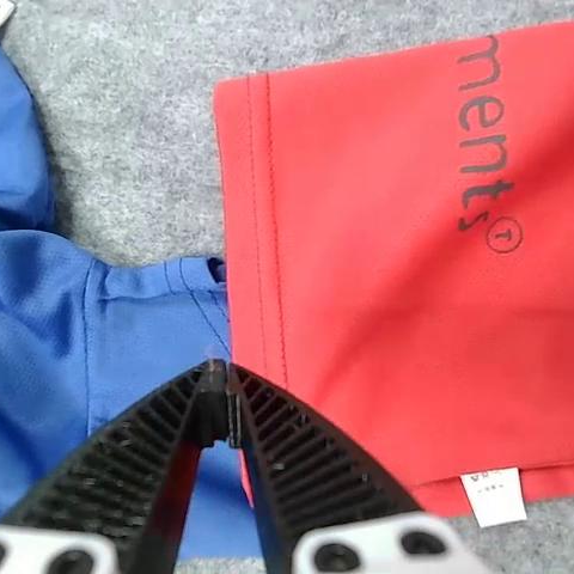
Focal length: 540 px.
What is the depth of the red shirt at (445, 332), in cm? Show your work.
Physical span: about 14.8 cm
Endpoints: (425, 46), (459, 514)
Span in the image = sqrt((459 - 425)^2 + (514 - 46)^2) = 469 px
Distance from the camera = focal length * physical span / span in the image = 540 * 14.8 / 469 = 17.0 cm
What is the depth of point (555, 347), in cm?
16.8
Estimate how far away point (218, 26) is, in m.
0.195
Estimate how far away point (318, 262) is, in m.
0.172
